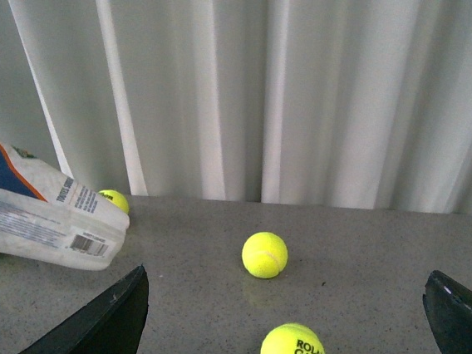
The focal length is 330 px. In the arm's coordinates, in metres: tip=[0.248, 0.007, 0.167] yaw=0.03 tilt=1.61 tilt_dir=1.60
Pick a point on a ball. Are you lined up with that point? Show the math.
Ball: at (292, 353)
Where the gripper would land if it went straight down: below the image
Gap right in the image ≈ 0.026 m
Gap up in the image ≈ 0.136 m
Image right, in the arm's axes = (cos(yaw), sin(yaw)) = (cos(0.03), sin(0.03)) = (1.000, 0.030)
Image up, in the arm's axes = (-sin(yaw), cos(yaw)) = (-0.030, 1.000)
Move = gap right × image right + gap up × image up = 0.026 × (1.000, 0.030) + 0.136 × (-0.030, 1.000) = (0.022, 0.137) m
New position = tip + move = (0.248, 0.007) + (0.022, 0.137) = (0.270, 0.144) m
Length of the move = √(0.022² + 0.137²) = 0.139 m
Lined up (within 0.02 m)? 0.139 ≥ 0.02, so no
